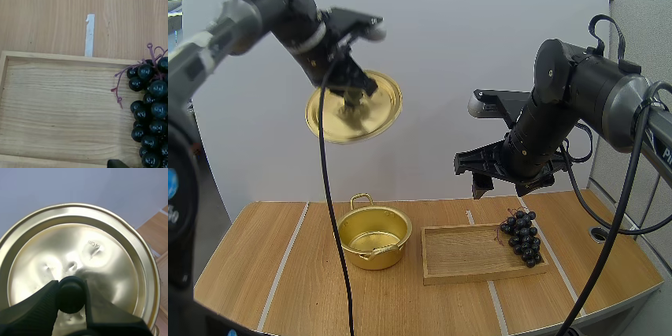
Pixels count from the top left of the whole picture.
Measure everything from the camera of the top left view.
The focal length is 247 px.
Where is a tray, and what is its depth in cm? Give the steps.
Position in the image: (51, 106)
Endpoints: (60, 167), (69, 55)
Apparent size = √((69 − 60)² + (167 − 55)²) = 112 px
True size ≈ 15.9 cm
Depth = focal length × true size / apparent size = 247 × 15.9 / 112 = 35.1 cm
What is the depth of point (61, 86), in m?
0.36
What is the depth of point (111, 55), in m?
0.38
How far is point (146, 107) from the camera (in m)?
0.31
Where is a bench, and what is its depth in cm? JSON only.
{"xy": [51, 12], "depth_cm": 41.3}
